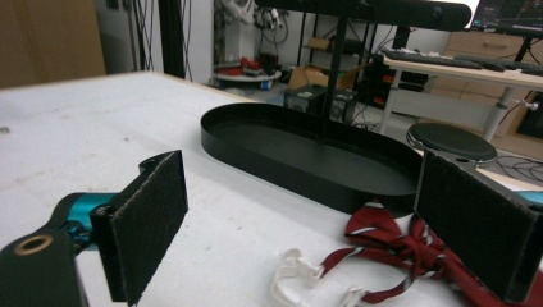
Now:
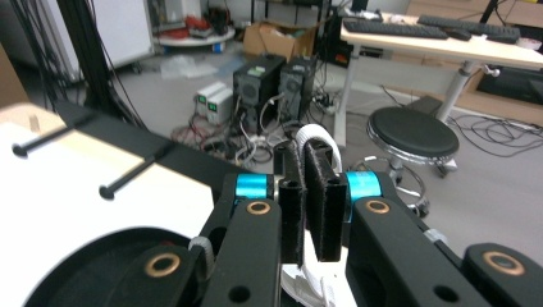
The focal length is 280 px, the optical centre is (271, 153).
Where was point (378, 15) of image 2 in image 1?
[417, 52]
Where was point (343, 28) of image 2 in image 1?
[386, 57]
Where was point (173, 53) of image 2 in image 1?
[227, 86]
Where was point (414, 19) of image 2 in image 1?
[450, 57]
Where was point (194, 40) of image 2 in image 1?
[246, 77]
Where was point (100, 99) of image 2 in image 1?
hidden
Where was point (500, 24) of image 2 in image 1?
[534, 63]
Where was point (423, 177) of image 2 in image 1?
hidden
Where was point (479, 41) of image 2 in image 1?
[514, 73]
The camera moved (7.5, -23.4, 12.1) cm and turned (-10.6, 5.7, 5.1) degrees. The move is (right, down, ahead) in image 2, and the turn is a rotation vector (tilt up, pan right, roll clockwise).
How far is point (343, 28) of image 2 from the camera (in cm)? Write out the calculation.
Match in image 1: (386, 57)
Lens distortion: small
Without the rotation = (386, 57) rotated by (10.6, -5.7, -5.1) degrees = (351, -10)
Parallax in y = -10 - 28 = -38 px
Pixels from centre = -10 - 153 = -163 px
Depth = (focal length * move down - pixels from centre * move ahead) / parallax = (280 * (-23.4) - (-163) * 12.1) / (-38) = (-6552 - (-1972.3)) / (-38) = -4579.7 / (-38) = 120.5 cm
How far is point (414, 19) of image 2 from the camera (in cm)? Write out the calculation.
Match in image 1: (450, 57)
Lens distortion: small
Without the rotation = (450, 57) rotated by (10.6, -5.7, -5.1) degrees = (415, -13)
Parallax in y = -13 - 19 = -32 px
Pixels from centre = -13 - 153 = -166 px
Depth = (focal length * move down - pixels from centre * move ahead) / parallax = (280 * (-23.4) - (-166) * 12.1) / (-32) = (-6552 - (-2008.6)) / (-32) = -4543.4 / (-32) = 142.0 cm
